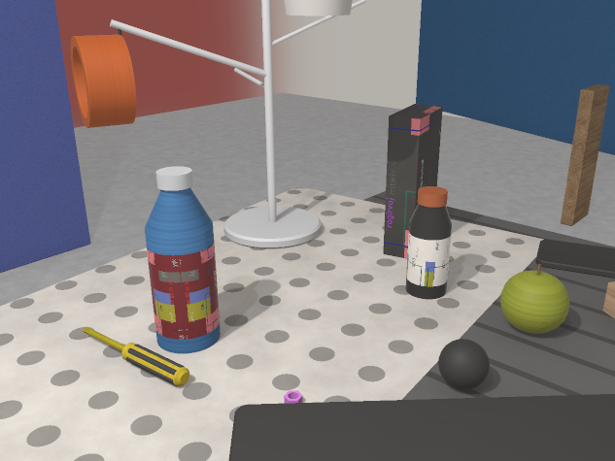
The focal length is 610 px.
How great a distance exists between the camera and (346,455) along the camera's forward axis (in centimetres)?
41.3

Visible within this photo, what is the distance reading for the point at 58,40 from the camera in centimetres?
243.9

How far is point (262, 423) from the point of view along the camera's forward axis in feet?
1.46

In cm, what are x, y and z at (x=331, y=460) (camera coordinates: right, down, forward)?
(1.6, 15.4, 40.9)

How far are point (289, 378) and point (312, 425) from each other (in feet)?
0.26

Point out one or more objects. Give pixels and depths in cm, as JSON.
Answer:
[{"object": "phone", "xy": [604, 260], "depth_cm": 71.5}, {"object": "bottle", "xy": [428, 245], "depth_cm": 62.4}, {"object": "screwdriver", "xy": [147, 360], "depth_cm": 51.7}, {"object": "ball", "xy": [463, 364], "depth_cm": 47.9}]

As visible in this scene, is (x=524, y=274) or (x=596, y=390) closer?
(x=596, y=390)

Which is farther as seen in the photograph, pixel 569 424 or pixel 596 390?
pixel 596 390

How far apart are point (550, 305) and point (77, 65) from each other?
560mm

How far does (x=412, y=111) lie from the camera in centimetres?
72.0

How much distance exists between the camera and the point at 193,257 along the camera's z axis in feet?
1.72

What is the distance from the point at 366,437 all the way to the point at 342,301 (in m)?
0.23

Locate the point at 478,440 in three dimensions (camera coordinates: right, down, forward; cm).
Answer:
(12.0, 14.7, 42.6)

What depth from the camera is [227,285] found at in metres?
0.68

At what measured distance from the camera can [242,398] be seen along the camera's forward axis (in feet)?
1.61

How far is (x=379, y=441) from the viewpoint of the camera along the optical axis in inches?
16.77

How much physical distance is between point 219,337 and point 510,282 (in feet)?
0.92

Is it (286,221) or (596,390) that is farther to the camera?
(286,221)
